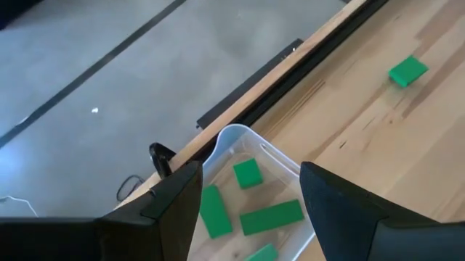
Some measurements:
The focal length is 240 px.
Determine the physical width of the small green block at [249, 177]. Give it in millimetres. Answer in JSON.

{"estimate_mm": 30}

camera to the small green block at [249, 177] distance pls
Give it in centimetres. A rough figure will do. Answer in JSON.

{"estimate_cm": 29}

